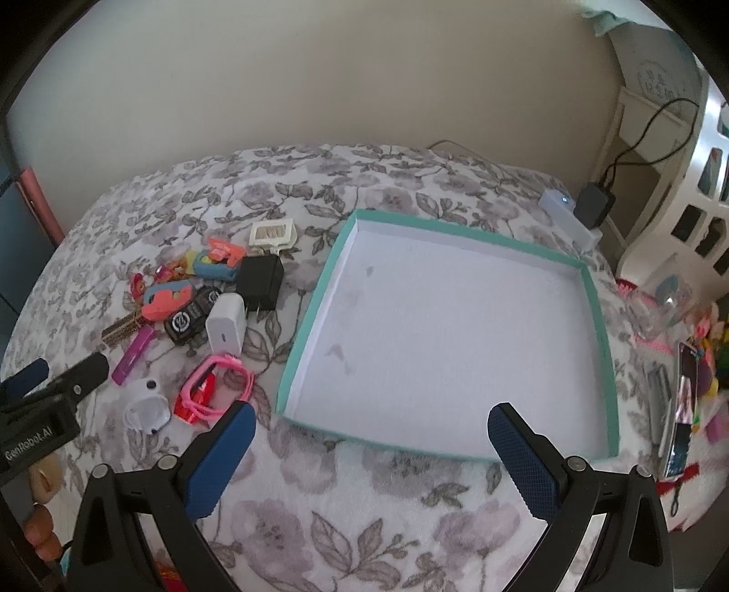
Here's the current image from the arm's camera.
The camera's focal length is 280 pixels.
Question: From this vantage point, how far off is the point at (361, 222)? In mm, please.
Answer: 299 millimetres

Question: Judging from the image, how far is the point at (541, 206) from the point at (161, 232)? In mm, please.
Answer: 608 millimetres

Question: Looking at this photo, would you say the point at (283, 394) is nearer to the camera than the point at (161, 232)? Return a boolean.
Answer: true

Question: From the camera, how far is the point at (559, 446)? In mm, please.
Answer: 178 millimetres

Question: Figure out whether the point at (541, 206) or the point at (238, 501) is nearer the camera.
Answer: the point at (238, 501)

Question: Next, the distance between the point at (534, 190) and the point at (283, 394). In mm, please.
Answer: 443 millimetres

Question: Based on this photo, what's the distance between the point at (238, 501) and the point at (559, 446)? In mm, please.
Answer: 274 millimetres

